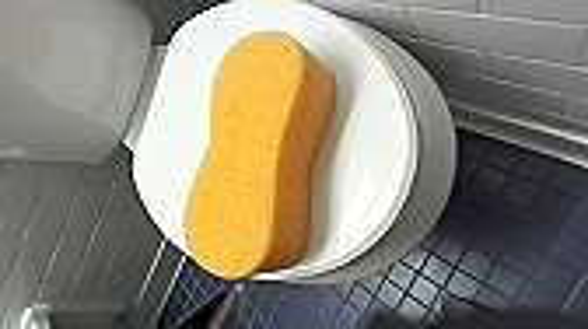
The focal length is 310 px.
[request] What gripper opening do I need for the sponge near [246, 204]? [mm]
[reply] 100 mm
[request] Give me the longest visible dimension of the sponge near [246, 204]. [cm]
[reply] 22.3 cm
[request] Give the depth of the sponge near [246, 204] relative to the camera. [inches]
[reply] 10.8 in
